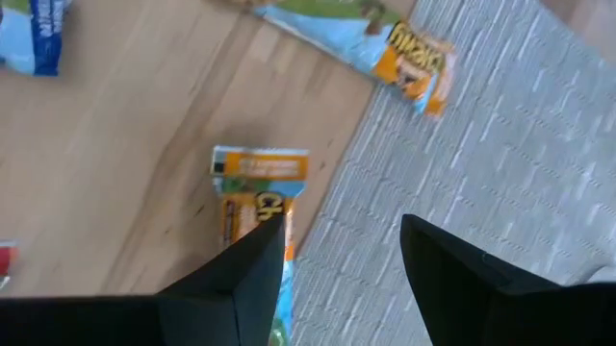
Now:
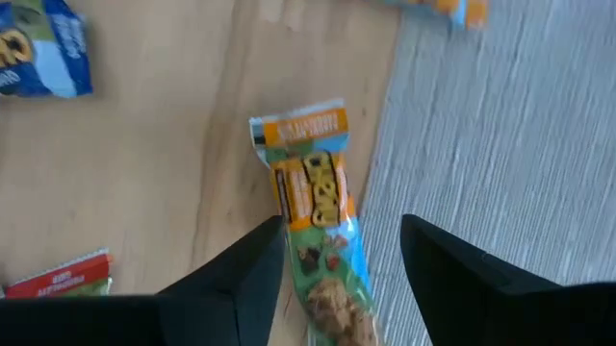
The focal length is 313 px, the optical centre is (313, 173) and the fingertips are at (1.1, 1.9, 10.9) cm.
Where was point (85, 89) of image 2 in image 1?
[49, 71]
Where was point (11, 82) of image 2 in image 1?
out of view
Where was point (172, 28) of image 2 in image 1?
[161, 38]
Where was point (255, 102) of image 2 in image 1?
[223, 130]
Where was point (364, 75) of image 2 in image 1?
[331, 132]
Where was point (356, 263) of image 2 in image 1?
[282, 306]
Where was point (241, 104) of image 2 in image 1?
[208, 128]
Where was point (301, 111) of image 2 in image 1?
[266, 151]
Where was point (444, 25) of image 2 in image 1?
[407, 109]
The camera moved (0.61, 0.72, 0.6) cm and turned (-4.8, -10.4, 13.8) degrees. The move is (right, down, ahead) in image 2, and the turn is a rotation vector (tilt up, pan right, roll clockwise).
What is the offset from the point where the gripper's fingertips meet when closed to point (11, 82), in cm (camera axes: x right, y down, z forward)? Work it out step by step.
Match in image 1: out of view, so can't triangulate
Depth by eye ~ 11.3 cm
Right of the camera = (x - centre x) * depth / focal length = (11 - 313) * 11.3 / 313 = -10.9 cm
Down from the camera = (y - centre y) * depth / focal length = (82 - 173) * 11.3 / 313 = -3.3 cm
Offset = (right, down, depth) - fingertips = (-10.9, -3.3, 11.3) - (1.1, 1.9, 10.9) = (-12.0, -5.2, 0.4) cm
Would the fingertips close on that exact spot? no
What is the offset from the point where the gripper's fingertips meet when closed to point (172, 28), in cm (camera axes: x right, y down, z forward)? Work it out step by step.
Match in image 1: (161, 38)
Lens distortion: small
Corrected for the turn = (161, 38) rotated by (4.8, 10.4, -13.8) degrees = (193, 50)
Parallax in y = 50 - 28 = 22 px
Pixels from centre = 50 - 173 = -123 px
Depth = (focal length * move down - pixels from centre * move ahead) / parallax = (313 * 0.72 - (-123) * 0.6) / 22 = (225.36 - (-73.8)) / 22 = 299.16 / 22 = 13.6 cm
Right of the camera = (x - centre x) * depth / focal length = (172 - 313) * 13.6 / 313 = -6.1 cm
Down from the camera = (y - centre y) * depth / focal length = (28 - 173) * 13.6 / 313 = -6.3 cm
Offset = (right, down, depth) - fingertips = (-6.1, -6.3, 13.6) - (1.1, 1.9, 10.9) = (-7.2, -8.2, 2.7) cm
Would the fingertips close on that exact spot? no
